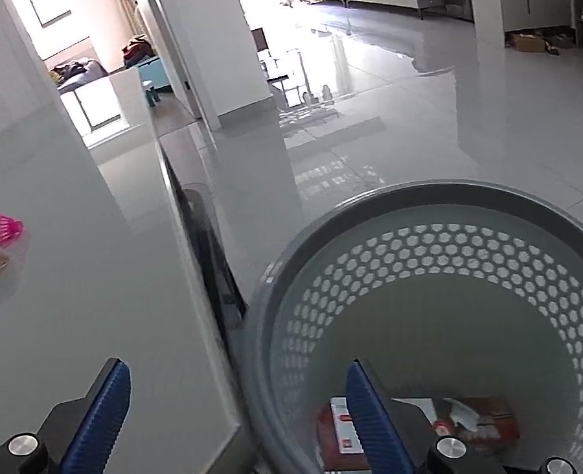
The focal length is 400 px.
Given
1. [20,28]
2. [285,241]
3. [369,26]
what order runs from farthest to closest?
[369,26] > [20,28] > [285,241]

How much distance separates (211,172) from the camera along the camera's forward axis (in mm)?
1961

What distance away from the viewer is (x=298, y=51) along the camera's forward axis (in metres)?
3.466

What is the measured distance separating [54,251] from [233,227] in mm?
1250

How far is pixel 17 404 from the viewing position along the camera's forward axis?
18.6 centimetres

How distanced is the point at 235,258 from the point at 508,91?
1945 millimetres

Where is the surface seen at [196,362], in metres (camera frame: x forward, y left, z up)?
(0.192, 0.048, -0.063)

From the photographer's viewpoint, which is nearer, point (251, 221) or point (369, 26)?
point (251, 221)

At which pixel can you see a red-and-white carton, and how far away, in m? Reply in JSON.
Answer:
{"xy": [488, 419], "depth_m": 0.305}

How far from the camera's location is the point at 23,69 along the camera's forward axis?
171.8 centimetres

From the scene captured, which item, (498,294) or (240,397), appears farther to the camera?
(498,294)

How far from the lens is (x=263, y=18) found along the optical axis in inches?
190.35

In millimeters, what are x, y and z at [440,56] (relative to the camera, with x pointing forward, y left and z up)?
(2702, -1180, 1397)

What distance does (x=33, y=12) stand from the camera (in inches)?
166.61

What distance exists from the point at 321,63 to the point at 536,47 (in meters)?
1.860

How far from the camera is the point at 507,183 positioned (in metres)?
1.419

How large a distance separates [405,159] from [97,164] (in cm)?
147.1

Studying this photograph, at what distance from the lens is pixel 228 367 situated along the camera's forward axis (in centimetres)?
19.1
